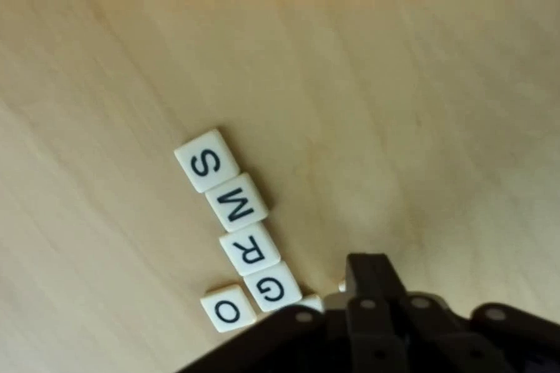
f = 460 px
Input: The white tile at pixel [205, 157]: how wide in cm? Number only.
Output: 2
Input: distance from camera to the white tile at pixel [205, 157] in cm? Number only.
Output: 16
